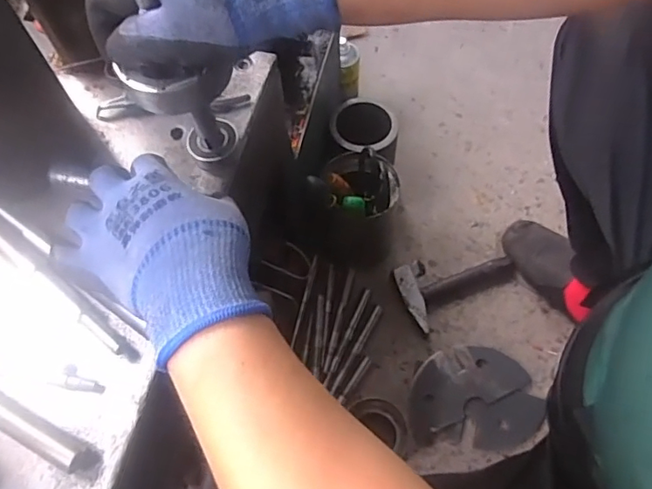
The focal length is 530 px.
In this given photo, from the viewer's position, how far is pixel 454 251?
0.909 metres

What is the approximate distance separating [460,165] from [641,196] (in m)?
0.465

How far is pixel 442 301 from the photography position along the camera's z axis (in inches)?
33.71

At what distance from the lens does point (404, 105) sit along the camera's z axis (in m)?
1.049

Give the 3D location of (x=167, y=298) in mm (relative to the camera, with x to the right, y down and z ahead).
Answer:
(-86, 29, 285)

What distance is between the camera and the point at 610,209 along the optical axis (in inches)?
21.97

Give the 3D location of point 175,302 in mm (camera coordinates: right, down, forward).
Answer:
(-80, 31, 281)

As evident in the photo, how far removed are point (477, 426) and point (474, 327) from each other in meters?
0.153

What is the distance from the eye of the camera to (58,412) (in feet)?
1.233

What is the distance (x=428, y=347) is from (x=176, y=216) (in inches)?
23.49

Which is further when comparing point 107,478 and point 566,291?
point 566,291

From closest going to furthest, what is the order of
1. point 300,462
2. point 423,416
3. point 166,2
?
point 300,462, point 166,2, point 423,416

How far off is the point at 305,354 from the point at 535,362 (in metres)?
0.352

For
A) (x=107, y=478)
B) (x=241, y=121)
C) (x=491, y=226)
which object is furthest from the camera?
(x=491, y=226)

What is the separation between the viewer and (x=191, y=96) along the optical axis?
0.358 meters

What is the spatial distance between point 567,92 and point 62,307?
50.8cm

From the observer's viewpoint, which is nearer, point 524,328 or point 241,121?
point 241,121

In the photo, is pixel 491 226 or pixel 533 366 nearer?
pixel 533 366

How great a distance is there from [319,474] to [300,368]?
5.9cm

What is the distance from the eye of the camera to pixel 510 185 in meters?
0.966

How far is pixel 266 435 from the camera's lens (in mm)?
250

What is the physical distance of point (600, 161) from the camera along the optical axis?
551mm

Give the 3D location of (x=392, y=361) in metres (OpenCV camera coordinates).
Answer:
(0.102, 0.180, 0.818)
